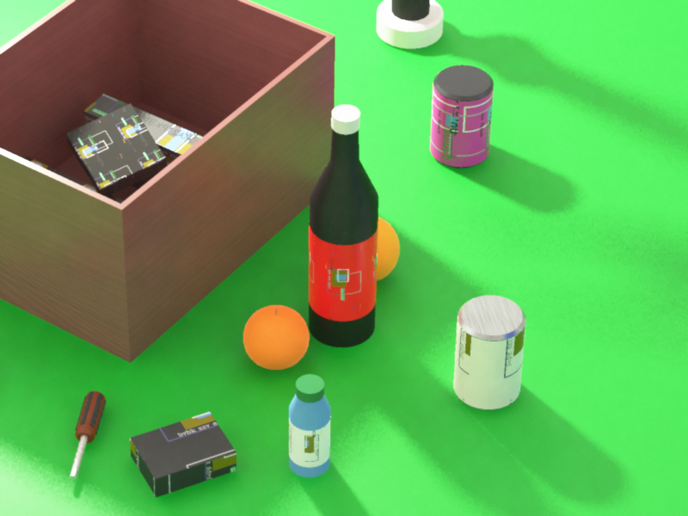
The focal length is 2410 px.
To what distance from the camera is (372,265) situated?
2.67m

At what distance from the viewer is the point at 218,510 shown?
252.9cm

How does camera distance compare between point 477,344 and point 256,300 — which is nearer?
point 477,344

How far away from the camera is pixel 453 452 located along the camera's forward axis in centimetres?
260.0

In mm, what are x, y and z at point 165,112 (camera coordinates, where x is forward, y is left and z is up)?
(3058, 226, 185)

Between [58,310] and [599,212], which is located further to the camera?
[599,212]

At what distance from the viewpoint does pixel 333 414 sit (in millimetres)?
2643

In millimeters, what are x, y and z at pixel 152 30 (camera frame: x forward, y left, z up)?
(2989, 237, 282)

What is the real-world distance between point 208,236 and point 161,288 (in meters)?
0.09

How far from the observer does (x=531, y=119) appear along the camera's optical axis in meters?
3.06

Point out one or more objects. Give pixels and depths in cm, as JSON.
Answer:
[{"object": "can", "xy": [461, 116], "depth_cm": 293.0}, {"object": "box", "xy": [116, 150], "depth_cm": 281.7}]

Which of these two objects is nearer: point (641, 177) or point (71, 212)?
point (71, 212)

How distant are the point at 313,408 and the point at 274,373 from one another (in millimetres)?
188

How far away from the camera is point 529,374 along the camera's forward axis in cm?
269.8

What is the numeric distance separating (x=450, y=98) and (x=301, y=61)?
9.05 inches

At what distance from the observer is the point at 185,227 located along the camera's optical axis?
269.0 cm

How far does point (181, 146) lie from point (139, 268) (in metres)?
0.26

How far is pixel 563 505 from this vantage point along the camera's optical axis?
254.2 centimetres
